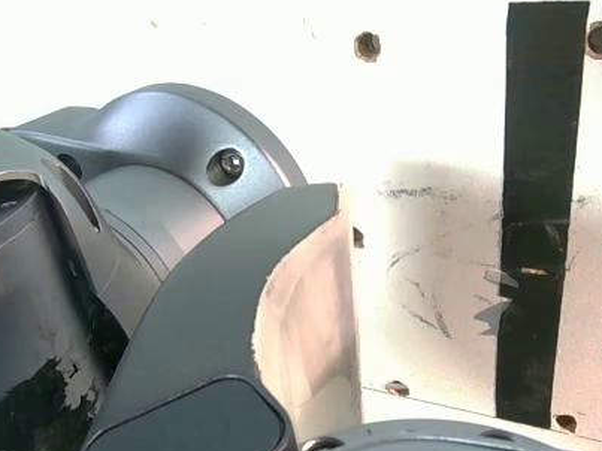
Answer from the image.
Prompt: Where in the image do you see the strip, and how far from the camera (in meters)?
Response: (541, 209), 0.176 m

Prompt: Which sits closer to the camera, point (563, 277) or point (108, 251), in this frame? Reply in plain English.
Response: Looks like point (108, 251).

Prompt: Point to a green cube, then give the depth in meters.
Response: This image doesn't seem to have a green cube in it.

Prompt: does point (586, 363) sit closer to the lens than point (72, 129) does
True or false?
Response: true

